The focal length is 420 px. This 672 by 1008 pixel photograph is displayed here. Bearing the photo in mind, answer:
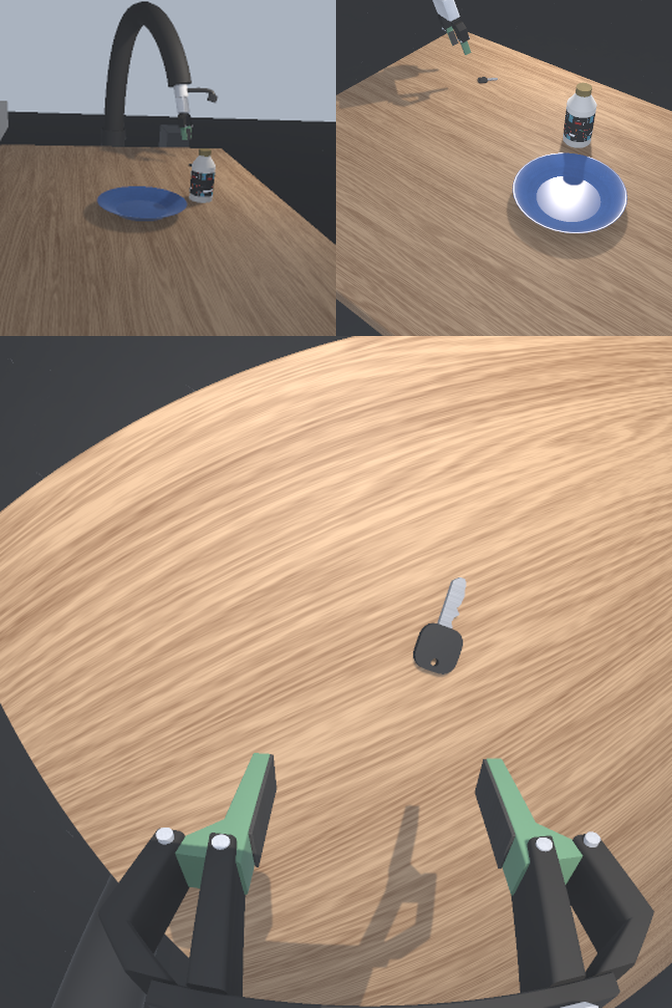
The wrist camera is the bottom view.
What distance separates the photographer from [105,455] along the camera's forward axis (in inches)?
6.20

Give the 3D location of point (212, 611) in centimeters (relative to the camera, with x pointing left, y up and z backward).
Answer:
(5.6, 2.7, -18.1)

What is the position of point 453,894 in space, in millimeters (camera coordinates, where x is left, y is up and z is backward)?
(-75, -144, -234)

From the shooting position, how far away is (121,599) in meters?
0.173

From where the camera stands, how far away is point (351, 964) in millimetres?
237

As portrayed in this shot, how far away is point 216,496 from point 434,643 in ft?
0.401

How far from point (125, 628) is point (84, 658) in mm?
27

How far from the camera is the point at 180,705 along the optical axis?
187 millimetres

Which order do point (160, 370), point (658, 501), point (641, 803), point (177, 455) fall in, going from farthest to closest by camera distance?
point (160, 370)
point (641, 803)
point (658, 501)
point (177, 455)

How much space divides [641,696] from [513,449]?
0.589 ft

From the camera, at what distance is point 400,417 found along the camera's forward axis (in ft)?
0.566

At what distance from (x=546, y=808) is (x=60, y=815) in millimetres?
1018

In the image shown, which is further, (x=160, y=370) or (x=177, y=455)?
(x=160, y=370)

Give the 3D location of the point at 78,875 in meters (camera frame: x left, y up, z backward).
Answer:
(0.669, -0.525, -0.844)

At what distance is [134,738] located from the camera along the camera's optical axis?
18.7 centimetres

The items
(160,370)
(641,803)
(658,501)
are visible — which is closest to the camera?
(658,501)

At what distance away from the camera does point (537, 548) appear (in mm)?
195

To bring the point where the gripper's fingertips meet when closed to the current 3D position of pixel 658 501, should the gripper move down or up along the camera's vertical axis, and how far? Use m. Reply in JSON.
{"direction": "up", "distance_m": 0.146}

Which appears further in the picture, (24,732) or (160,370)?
(160,370)

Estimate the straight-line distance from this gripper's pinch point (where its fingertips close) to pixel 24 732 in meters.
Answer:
0.187

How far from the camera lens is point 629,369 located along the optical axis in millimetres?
178

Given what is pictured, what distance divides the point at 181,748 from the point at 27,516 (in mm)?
143

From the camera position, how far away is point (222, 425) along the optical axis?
163mm

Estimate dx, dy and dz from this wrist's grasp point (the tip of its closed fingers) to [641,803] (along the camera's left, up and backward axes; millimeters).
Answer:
(-221, -68, -116)

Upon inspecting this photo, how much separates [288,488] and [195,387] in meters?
0.744

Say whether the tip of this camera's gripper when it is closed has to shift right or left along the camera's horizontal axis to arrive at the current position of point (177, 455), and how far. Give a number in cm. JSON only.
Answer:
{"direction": "left", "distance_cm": 8.7}
